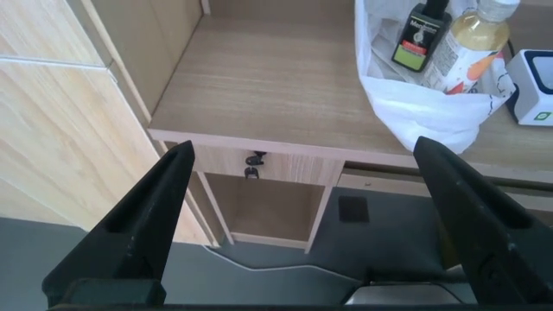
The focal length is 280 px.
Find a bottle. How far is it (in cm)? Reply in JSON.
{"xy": [469, 47], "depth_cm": 37.4}
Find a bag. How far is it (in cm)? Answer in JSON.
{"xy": [417, 111], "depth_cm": 38.6}
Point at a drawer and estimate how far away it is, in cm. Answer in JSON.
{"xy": [287, 168], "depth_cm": 51.7}
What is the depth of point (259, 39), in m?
0.57
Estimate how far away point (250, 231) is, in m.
0.96
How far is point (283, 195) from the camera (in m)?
1.04
